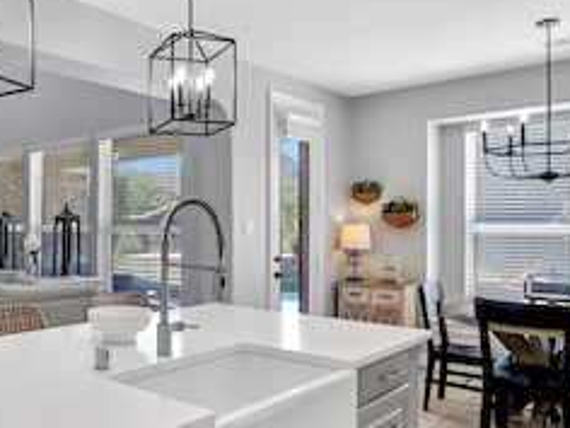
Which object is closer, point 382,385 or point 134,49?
point 382,385

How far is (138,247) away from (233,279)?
156cm

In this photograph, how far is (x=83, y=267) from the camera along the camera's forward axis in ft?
19.7

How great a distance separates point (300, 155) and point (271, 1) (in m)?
2.23

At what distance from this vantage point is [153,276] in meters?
5.56

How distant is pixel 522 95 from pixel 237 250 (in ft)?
8.60

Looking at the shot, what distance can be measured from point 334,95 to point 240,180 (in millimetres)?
1832

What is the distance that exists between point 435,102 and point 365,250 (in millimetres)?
1423

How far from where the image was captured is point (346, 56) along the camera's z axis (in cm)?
485

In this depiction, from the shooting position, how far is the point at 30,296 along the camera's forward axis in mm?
3669

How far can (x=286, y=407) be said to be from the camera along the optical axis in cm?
157

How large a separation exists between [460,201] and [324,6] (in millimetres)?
2750

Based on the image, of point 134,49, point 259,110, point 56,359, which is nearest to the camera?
point 56,359

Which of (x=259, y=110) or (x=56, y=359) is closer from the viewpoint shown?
(x=56, y=359)

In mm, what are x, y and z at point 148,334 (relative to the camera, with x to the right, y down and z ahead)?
(-524, 460, 2197)

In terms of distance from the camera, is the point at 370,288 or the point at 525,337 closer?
the point at 525,337

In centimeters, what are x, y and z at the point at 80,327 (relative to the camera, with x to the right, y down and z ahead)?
(-82, 46, 225)

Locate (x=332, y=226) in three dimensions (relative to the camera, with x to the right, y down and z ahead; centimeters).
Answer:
(34, 12, 595)

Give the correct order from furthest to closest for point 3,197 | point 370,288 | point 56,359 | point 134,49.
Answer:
1. point 3,197
2. point 370,288
3. point 134,49
4. point 56,359

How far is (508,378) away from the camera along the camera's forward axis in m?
3.90

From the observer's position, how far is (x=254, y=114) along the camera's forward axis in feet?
15.7

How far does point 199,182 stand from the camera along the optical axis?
469 centimetres

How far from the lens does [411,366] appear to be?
2514mm
